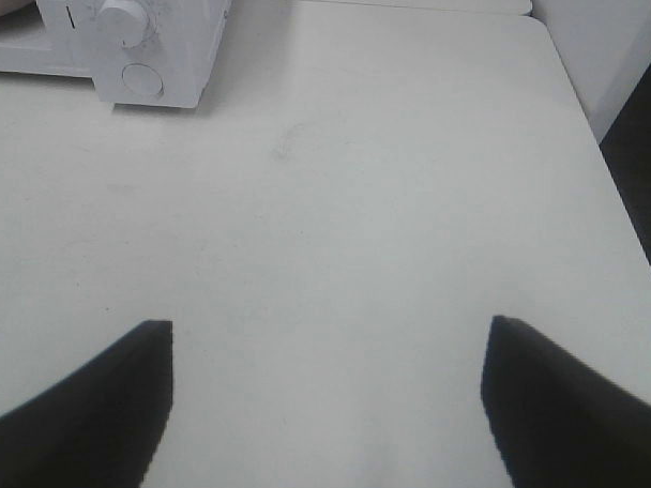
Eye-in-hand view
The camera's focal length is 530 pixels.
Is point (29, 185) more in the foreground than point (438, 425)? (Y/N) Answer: N
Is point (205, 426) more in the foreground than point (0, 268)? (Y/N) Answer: Y
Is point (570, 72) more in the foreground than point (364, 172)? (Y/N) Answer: N
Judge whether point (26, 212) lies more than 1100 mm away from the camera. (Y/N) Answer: N
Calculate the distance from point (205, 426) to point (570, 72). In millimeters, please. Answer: 559 mm
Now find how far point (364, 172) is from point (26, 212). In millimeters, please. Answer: 290 mm
